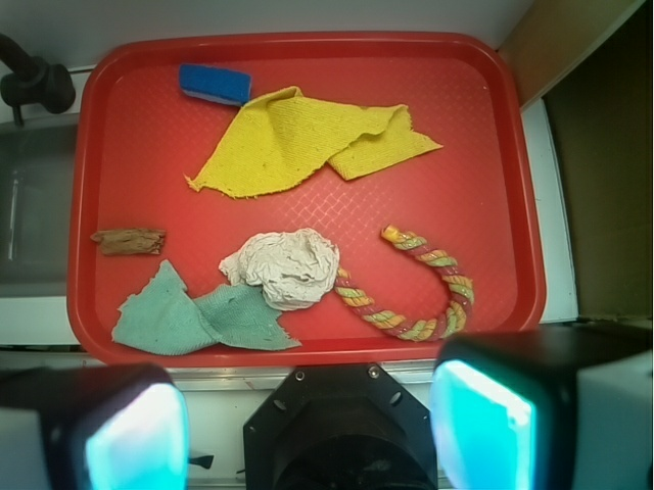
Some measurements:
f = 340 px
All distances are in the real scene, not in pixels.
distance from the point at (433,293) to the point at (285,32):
27.8 centimeters.
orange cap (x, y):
Not in this picture.
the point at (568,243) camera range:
29.6 centimeters.
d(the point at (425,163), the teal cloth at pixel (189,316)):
24.0 centimeters.
